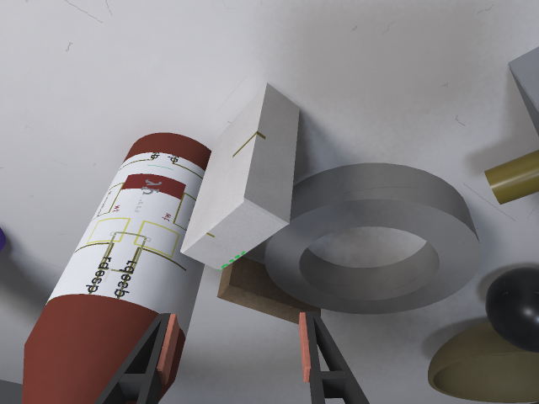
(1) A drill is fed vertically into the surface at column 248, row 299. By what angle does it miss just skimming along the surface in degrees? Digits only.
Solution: 90
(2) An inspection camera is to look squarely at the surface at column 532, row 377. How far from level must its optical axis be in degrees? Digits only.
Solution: 39
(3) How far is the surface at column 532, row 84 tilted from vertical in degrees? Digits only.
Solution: 0
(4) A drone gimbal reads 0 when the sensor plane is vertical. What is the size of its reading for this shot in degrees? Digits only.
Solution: 41
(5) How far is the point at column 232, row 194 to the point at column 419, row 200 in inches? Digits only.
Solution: 3.6
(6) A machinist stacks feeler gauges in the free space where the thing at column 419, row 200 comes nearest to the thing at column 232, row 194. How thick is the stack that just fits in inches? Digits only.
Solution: 1.2
